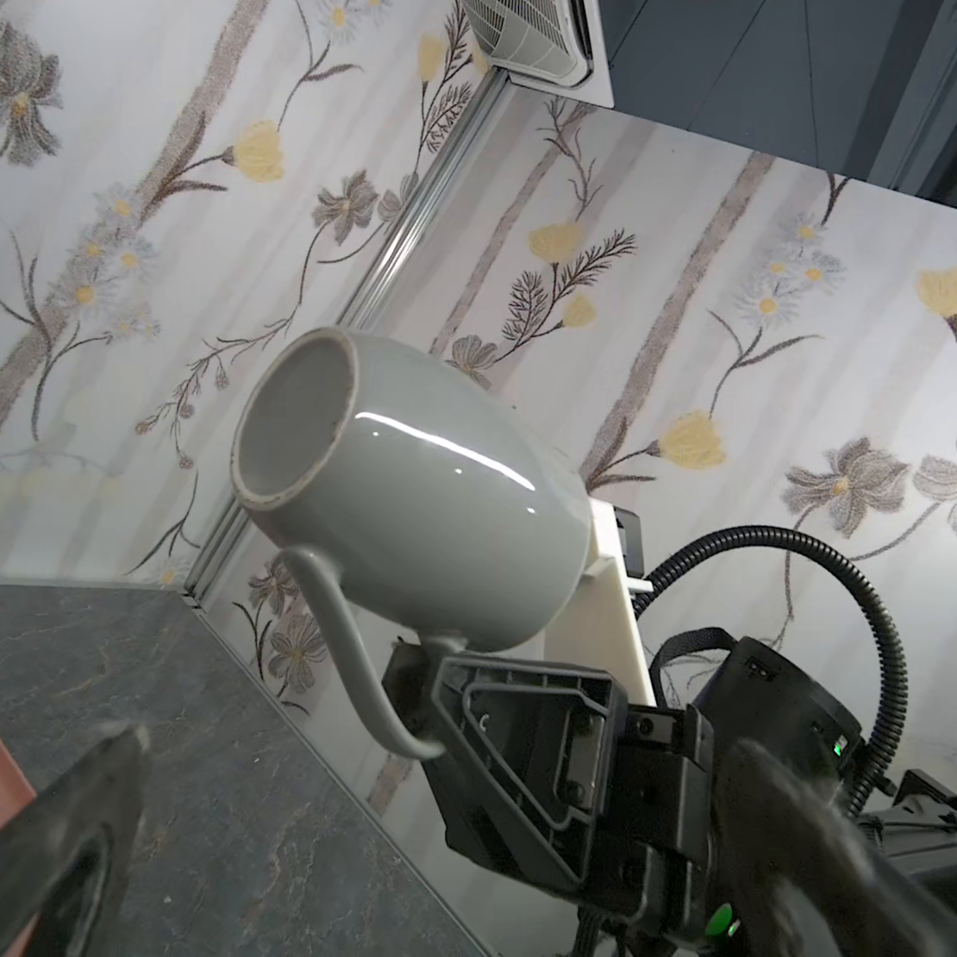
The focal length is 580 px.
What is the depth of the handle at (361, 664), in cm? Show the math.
True span ≈ 7.1 cm
Opposite edges: (290, 546), (418, 759)
Span in pixels = √((418 − 290)² + (759 − 546)²) = 249 px
Distance from the camera = focal length × true span ÷ span in pixels = 580 × 7.1 ÷ 249 = 16.5 cm
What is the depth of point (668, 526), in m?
0.721
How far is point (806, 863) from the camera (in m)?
0.072
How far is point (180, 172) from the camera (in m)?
0.672
